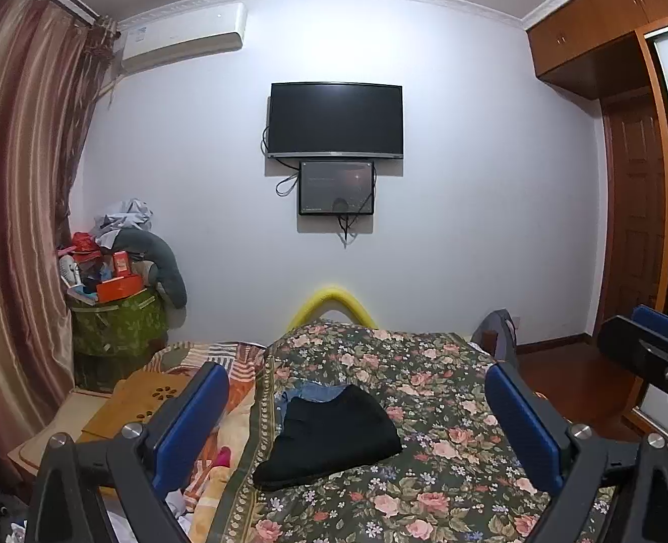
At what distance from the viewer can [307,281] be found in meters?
1.74

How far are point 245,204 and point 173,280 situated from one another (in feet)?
1.93

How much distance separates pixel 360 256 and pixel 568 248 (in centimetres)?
157.6

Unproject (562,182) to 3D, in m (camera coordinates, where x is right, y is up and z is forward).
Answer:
(1.621, 0.651, 1.711)

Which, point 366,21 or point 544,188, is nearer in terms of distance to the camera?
point 366,21

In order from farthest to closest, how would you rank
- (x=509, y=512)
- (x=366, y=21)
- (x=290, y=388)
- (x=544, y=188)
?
(x=544, y=188)
(x=366, y=21)
(x=290, y=388)
(x=509, y=512)

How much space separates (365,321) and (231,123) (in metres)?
1.38

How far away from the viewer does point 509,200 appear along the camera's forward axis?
171.2cm

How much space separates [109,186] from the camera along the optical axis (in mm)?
1539

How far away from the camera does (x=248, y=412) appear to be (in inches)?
28.03

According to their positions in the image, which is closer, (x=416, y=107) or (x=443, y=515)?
(x=443, y=515)

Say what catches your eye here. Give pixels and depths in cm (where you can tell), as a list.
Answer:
- floral bedspread (406,507): 34.0 cm
- TV (336,121): 151.5 cm
- folded blue garment (318,391): 73.8 cm
- curtain (8,234)

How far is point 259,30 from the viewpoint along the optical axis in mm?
1430

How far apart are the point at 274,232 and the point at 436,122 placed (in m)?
1.14

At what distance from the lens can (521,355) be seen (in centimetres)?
189.4

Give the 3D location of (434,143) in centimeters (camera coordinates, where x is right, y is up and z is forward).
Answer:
(57.0, 74.9, 162.5)

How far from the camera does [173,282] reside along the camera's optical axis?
157.8 cm

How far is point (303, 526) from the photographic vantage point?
33.6 cm
